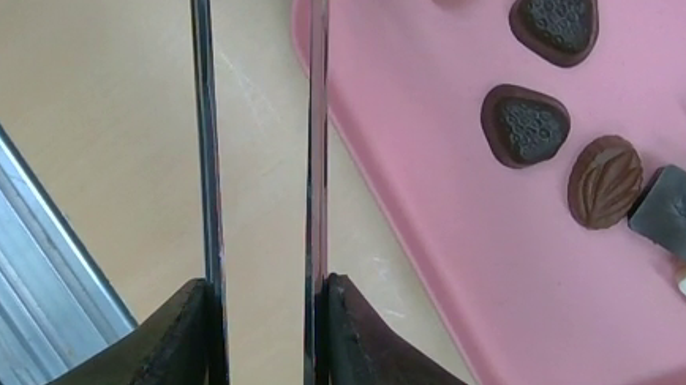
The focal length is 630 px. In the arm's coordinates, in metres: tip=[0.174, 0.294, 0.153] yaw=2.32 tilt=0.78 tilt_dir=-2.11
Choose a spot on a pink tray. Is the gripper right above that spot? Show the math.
Pink tray: at (558, 308)
Spot straight below the gripper: (358, 216)
Gap right in the picture ≈ 0.082 m
Gap up in the picture ≈ -0.035 m
Picture right, in the arm's axes = (cos(yaw), sin(yaw)) = (cos(2.32), sin(2.32)) = (-0.681, 0.732)
Picture up, in the arm's axes = (-sin(yaw), cos(yaw)) = (-0.732, -0.681)
Move = gap right × picture right + gap up × picture up = 0.082 × (-0.681, 0.732) + (-0.035) × (-0.732, -0.681) = (-0.030, 0.084) m
Target = tip + move = (0.174, 0.294) + (-0.030, 0.084) = (0.144, 0.378) m
Length of the move = √((-0.030)² + 0.084²) = 0.089 m
Lined up (within 0.02 m)? 0.089 ≥ 0.02, so no
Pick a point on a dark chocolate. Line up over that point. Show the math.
Dark chocolate: at (554, 19)
Spot straight below the gripper: (358, 216)
Gap right in the picture ≈ 0.073 m
Gap up in the picture ≈ 0.074 m
Picture right, in the arm's axes = (cos(yaw), sin(yaw)) = (cos(2.32), sin(2.32)) = (-0.681, 0.732)
Picture up, in the arm's axes = (-sin(yaw), cos(yaw)) = (-0.732, -0.681)
Move = gap right × picture right + gap up × picture up = 0.073 × (-0.681, 0.732) + 0.074 × (-0.732, -0.681) = (-0.104, 0.003) m
Target = tip + move = (0.174, 0.294) + (-0.104, 0.003) = (0.070, 0.297) m
Length of the move = √((-0.104)² + 0.003²) = 0.104 m
Lined up before the move (within 0.02 m)? 0.104 ≥ 0.02, so no
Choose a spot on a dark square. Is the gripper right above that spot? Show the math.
Dark square: at (680, 212)
Spot straight below the gripper: (358, 216)
Gap right in the picture ≈ 0.116 m
Gap up in the picture ≈ 0.008 m
Picture right, in the arm's axes = (cos(yaw), sin(yaw)) = (cos(2.32), sin(2.32)) = (-0.681, 0.732)
Picture up, in the arm's axes = (-sin(yaw), cos(yaw)) = (-0.732, -0.681)
Move = gap right × picture right + gap up × picture up = 0.116 × (-0.681, 0.732) + 0.008 × (-0.732, -0.681) = (-0.085, 0.079) m
Target = tip + move = (0.174, 0.294) + (-0.085, 0.079) = (0.089, 0.373) m
Length of the move = √((-0.085)² + 0.079²) = 0.116 m
Lined up (within 0.02 m)? 0.116 ≥ 0.02, so no
